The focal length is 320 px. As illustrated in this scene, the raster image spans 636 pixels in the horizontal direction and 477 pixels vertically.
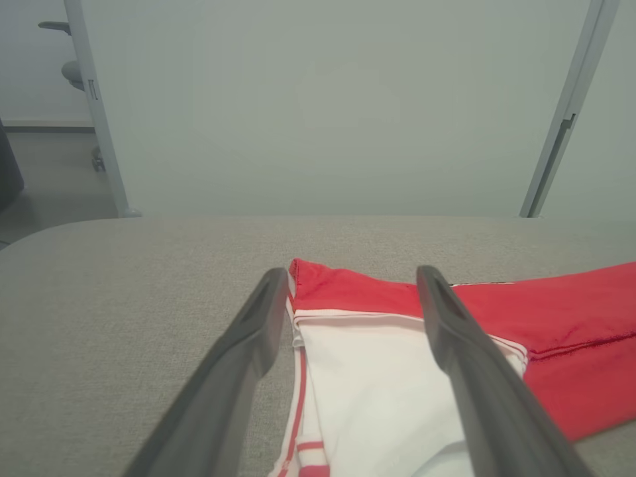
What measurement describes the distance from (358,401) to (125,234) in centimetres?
33.9

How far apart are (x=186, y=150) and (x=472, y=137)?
626 mm

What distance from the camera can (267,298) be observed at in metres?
0.086

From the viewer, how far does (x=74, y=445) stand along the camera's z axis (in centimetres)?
18.1

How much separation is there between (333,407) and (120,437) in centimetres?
11.9

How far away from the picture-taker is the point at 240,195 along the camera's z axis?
0.766 meters

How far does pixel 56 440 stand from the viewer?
18.3cm

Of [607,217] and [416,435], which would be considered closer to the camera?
[416,435]

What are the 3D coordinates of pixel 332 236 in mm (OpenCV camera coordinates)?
(19, -3, 399)

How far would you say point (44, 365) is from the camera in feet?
0.755

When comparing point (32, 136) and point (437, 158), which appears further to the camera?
point (32, 136)

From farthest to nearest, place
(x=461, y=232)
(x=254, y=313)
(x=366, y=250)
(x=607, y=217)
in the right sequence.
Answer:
(x=607, y=217)
(x=461, y=232)
(x=366, y=250)
(x=254, y=313)

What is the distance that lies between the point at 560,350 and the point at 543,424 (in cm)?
23.2

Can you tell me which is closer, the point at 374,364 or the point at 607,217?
the point at 374,364

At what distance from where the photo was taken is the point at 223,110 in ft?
2.236

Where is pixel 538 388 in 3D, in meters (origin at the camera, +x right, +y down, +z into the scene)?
(0.153, 0.104, 0.202)

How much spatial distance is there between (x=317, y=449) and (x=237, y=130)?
2.118ft

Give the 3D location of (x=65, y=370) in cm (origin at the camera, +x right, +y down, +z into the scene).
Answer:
(-16.6, 8.7, 22.5)

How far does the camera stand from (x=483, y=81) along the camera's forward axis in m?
0.671

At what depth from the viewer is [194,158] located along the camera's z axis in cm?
72.3

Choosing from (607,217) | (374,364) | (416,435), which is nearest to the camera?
(416,435)

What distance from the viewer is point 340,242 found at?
38.2cm

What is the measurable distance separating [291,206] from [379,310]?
22.33 inches
